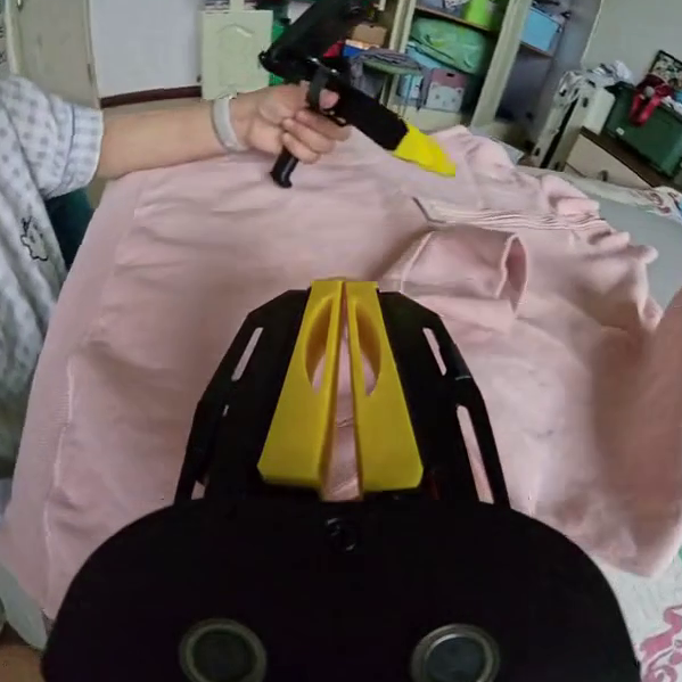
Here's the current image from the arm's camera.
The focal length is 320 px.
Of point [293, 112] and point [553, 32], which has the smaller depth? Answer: point [293, 112]
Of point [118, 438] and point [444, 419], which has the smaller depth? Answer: point [444, 419]
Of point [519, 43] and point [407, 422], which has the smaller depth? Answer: point [407, 422]
